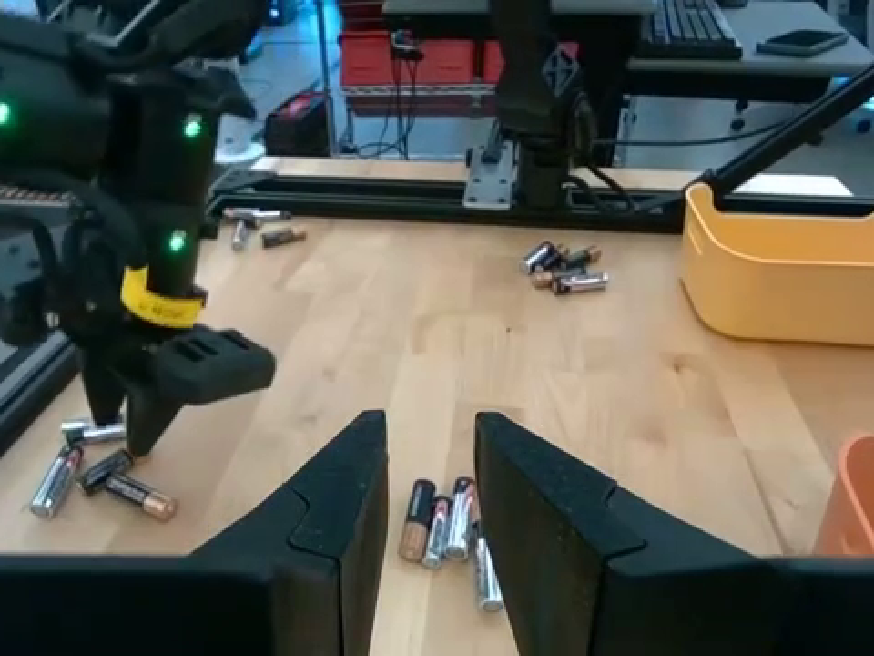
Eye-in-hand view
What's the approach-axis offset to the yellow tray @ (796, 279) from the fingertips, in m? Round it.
0.32m
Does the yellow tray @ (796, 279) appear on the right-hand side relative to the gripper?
yes
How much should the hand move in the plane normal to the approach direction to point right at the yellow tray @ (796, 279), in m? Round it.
0.29m to the right, then 0.05m down
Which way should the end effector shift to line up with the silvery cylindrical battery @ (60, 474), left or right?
left
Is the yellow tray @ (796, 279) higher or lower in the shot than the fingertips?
higher
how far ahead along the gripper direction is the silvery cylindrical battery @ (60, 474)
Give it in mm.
223mm
